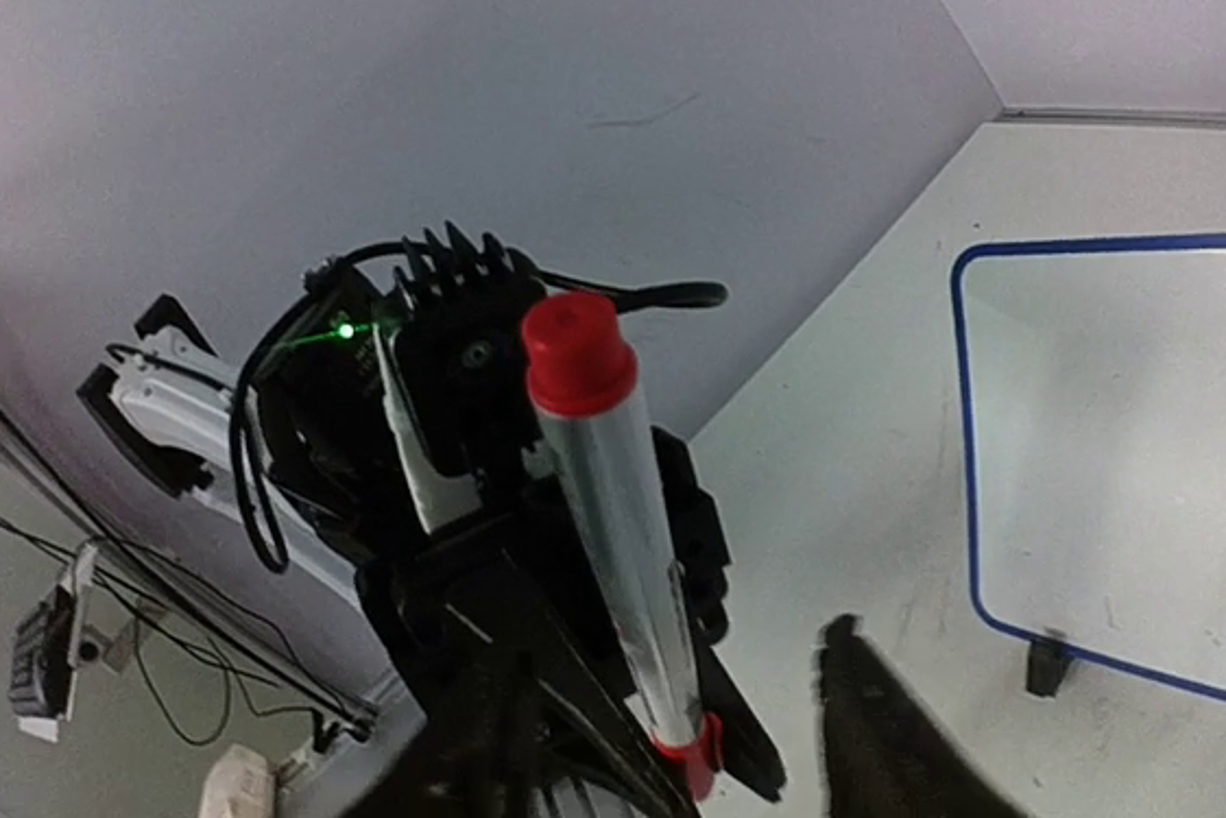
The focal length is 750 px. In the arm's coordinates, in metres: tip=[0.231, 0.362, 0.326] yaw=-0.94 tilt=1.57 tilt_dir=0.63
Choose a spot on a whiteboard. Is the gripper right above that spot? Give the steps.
Whiteboard: pixel (1174, 393)
Where the gripper would land: below the image
Gap right in the image ≈ 0.122 m
Gap up in the image ≈ 0.155 m
Image right, in the arm's axes = (cos(yaw), sin(yaw)) = (cos(-0.94), sin(-0.94)) = (0.590, -0.808)
Image up, in the arm's axes = (-sin(yaw), cos(yaw)) = (0.808, 0.590)
Move = gap right * image right + gap up * image up = 0.122 * (0.590, -0.808) + 0.155 * (0.808, 0.590) = (0.197, -0.007) m
Target = tip + move = (0.231, 0.362) + (0.197, -0.007) = (0.428, 0.355) m
Length of the move = sqrt(0.197^2 + (-0.007)^2) = 0.197 m
Lined up (within 0.02 m)? 0.197 >= 0.02, so no
